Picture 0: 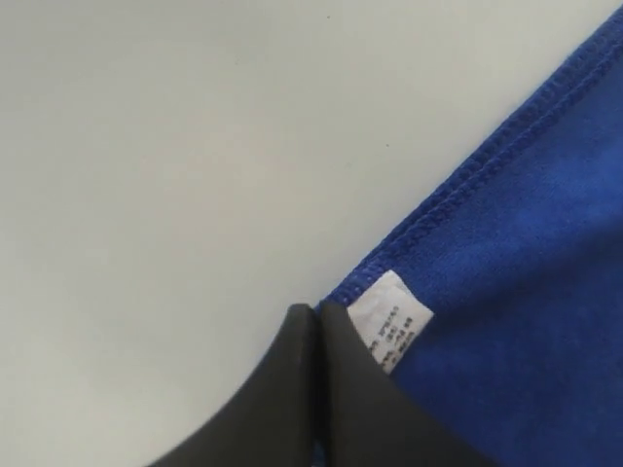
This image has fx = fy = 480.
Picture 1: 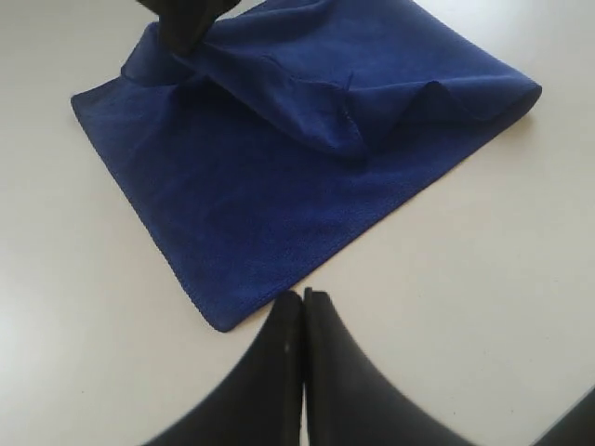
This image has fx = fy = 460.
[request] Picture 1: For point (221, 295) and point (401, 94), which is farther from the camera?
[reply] Point (401, 94).
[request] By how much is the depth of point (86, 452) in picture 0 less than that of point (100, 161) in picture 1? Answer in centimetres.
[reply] 26.6 cm.
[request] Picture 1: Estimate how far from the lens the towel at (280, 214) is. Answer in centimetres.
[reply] 37.0 cm.
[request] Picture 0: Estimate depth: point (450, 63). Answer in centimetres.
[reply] 17.9 cm.
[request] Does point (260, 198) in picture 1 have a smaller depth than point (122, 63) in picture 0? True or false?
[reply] False.
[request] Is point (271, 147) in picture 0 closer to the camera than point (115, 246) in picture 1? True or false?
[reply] True.
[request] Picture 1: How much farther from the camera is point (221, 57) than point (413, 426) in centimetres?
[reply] 32.6 cm.
